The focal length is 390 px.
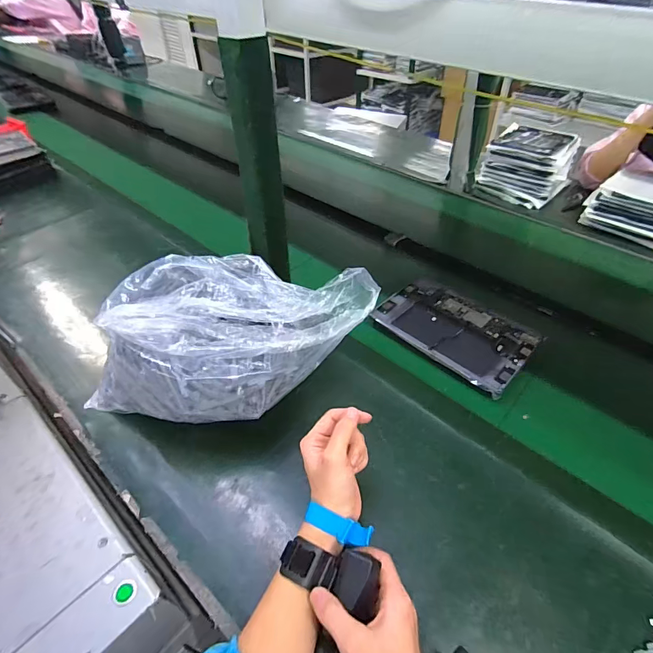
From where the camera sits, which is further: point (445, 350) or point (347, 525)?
point (445, 350)

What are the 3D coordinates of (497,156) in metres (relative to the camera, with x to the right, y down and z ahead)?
(0.457, -0.450, 1.014)

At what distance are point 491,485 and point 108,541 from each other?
0.475m

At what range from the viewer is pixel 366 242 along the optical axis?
3.375 ft

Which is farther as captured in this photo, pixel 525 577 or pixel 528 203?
pixel 528 203

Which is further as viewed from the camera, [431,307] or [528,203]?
[528,203]

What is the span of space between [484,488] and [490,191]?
0.848 m

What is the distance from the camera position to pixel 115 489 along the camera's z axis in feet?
1.642

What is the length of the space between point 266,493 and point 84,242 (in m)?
0.734

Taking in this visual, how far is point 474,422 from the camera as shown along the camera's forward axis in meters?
0.542

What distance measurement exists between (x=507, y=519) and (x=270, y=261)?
1.621ft

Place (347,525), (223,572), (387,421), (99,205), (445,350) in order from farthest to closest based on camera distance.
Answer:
(99,205)
(445,350)
(387,421)
(223,572)
(347,525)

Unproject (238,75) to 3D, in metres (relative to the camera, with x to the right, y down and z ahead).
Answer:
(-0.103, -0.301, 0.482)

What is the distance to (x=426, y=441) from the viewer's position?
1.715ft

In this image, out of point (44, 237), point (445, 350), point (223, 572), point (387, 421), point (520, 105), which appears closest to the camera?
point (223, 572)

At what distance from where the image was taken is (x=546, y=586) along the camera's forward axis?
0.394m

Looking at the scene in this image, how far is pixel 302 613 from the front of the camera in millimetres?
351

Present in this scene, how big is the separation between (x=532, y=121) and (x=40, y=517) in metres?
2.313

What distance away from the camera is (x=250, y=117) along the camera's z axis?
0.519 meters

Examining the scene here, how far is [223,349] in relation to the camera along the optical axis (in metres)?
0.486

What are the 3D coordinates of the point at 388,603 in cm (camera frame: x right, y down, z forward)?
(5.6, 24.5, 33.9)

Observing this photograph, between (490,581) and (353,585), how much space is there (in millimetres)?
166

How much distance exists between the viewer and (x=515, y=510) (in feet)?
1.481
